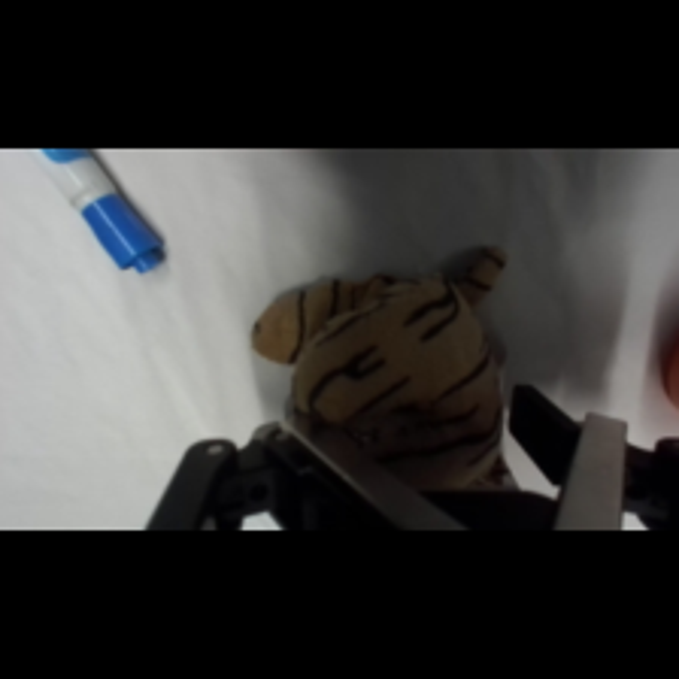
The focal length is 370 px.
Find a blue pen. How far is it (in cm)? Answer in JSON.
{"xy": [80, 174], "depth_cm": 13.2}
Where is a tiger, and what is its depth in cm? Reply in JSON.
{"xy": [407, 371], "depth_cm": 10.9}
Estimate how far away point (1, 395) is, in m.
0.187
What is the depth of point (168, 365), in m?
0.173
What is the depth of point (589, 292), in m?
0.145
